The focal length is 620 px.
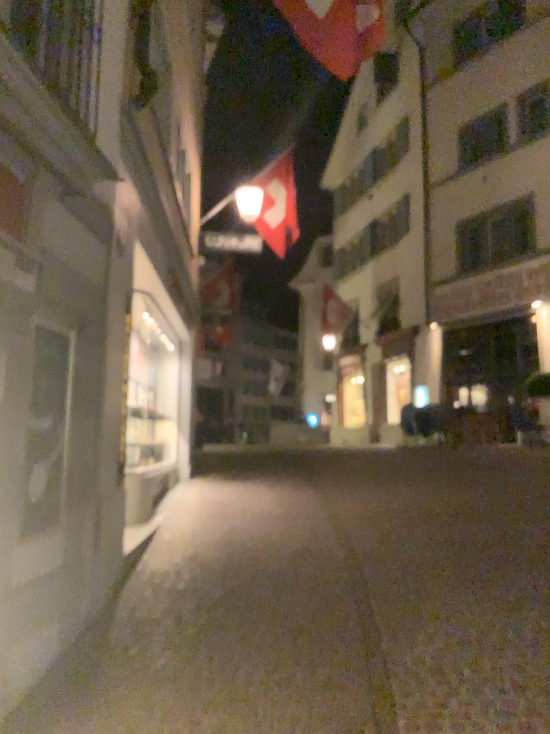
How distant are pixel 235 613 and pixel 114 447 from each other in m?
1.35

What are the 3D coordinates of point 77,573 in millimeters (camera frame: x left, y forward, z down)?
(1130, 3572, 1232)

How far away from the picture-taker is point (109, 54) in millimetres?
3766

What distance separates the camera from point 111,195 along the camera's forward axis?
155 inches

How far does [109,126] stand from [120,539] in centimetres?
277

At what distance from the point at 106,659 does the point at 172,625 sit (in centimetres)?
53

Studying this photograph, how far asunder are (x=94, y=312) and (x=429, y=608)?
2.91 m

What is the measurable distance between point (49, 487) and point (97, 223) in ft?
5.25

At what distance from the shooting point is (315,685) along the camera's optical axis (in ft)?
10.4

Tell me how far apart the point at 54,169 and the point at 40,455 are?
4.53ft

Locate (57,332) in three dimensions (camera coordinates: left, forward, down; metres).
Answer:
(1.12, 3.22, -0.14)

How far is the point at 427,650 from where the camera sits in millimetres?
3531

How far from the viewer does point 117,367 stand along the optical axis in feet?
14.0

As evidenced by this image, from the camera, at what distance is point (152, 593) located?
428 centimetres

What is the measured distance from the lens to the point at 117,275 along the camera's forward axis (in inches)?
164

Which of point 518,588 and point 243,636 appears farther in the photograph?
point 518,588

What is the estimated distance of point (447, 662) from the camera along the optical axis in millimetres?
3383

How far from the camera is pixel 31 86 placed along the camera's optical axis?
2494 millimetres

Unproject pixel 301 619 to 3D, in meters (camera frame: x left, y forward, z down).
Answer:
(-0.17, 3.94, 1.65)
